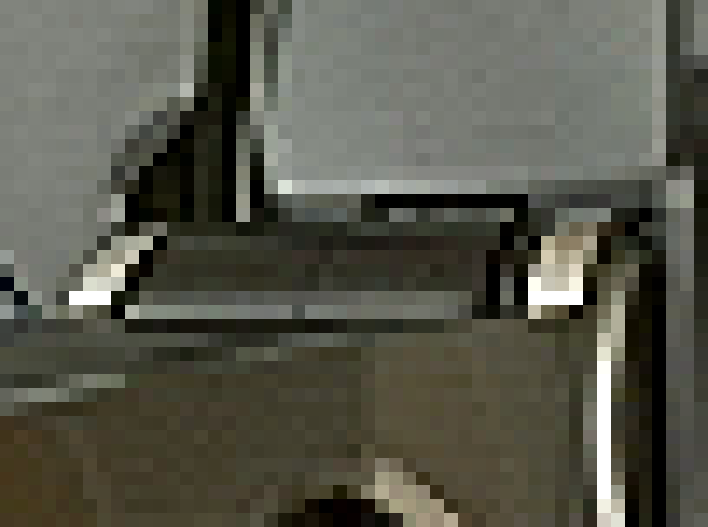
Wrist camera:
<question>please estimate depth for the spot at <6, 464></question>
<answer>16.6 centimeters</answer>
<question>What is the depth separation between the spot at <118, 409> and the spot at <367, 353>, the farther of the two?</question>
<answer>6.7 centimeters</answer>
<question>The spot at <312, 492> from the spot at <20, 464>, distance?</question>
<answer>7.4 centimeters</answer>
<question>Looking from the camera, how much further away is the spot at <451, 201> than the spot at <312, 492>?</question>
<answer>23.8 centimeters</answer>
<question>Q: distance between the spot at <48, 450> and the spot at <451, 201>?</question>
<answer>31.0 centimeters</answer>
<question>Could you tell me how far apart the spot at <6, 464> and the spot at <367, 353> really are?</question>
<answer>9.9 centimeters</answer>
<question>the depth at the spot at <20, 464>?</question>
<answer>16.8 centimeters</answer>
